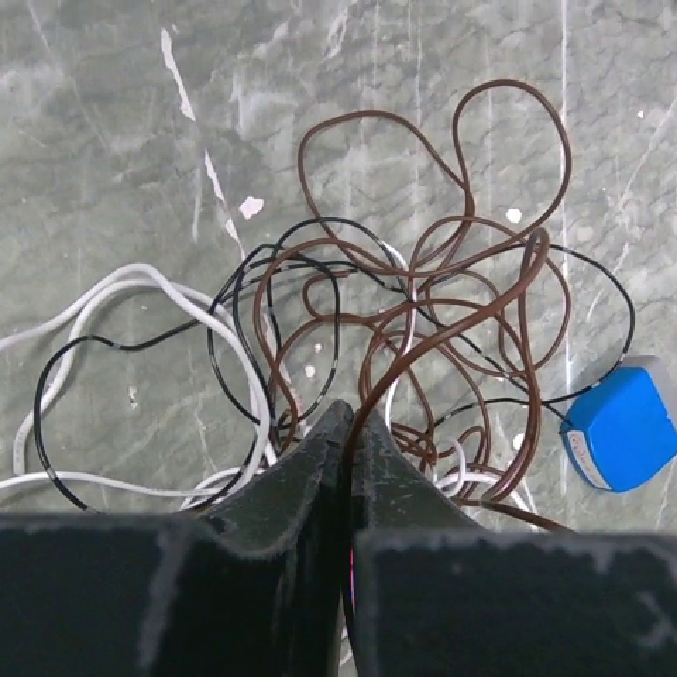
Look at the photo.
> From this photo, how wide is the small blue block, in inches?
Approx. 2.2 in.
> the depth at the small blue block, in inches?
Approx. 9.9 in.
